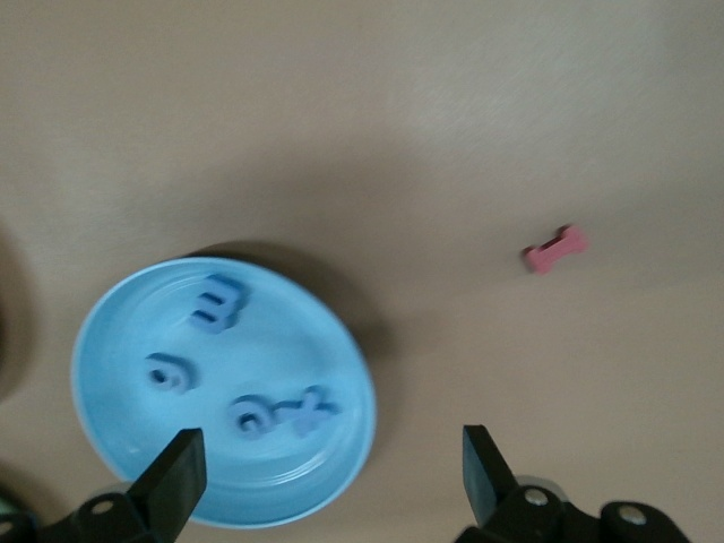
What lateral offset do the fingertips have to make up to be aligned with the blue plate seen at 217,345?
Left 3.4 inches.
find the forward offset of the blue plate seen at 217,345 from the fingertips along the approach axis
5.1 inches.
